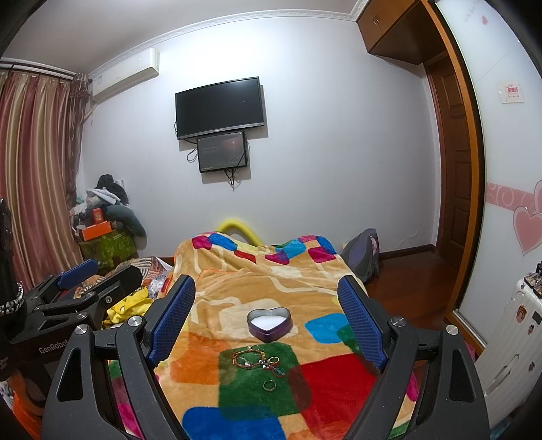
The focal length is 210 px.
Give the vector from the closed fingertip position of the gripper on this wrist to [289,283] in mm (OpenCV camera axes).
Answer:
(77, 144, 489)

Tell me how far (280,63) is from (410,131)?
1.342 metres

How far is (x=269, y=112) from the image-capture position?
4.999 ft

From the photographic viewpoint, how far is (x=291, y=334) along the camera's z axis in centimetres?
40.9

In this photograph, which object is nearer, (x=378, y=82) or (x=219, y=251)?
(x=219, y=251)

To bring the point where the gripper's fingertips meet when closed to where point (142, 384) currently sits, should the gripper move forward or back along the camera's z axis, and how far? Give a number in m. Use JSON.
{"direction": "back", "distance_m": 0.081}

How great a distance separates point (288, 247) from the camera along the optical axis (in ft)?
3.381

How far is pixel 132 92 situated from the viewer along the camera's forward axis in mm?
1481

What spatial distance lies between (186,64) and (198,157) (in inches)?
38.04

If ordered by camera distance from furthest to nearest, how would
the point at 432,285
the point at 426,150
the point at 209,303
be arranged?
the point at 426,150, the point at 432,285, the point at 209,303

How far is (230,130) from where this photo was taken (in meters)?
1.518

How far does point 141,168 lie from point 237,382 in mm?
1938

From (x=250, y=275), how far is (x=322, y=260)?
39.2 cm

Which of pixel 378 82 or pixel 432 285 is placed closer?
pixel 432 285

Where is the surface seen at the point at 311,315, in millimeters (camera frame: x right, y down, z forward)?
(115, 221, 462)

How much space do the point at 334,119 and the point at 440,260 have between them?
67.75 inches

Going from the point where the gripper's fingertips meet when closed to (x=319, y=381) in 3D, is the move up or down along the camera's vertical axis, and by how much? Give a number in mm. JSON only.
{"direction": "down", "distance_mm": 226}

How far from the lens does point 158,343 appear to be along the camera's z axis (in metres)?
0.075

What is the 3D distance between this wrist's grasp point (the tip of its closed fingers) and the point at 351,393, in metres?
0.288

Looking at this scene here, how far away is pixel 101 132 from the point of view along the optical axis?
158.2 centimetres

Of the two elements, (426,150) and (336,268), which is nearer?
(336,268)

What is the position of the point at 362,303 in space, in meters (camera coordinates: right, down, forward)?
(0.054, 0.043, 0.099)

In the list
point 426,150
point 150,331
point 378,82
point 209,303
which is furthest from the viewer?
point 426,150

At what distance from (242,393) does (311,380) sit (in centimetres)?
11.8

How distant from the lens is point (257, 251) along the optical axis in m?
1.072

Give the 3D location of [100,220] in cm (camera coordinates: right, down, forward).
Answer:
(-135.8, -2.8, 135.3)

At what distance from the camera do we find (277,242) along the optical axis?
179.4cm
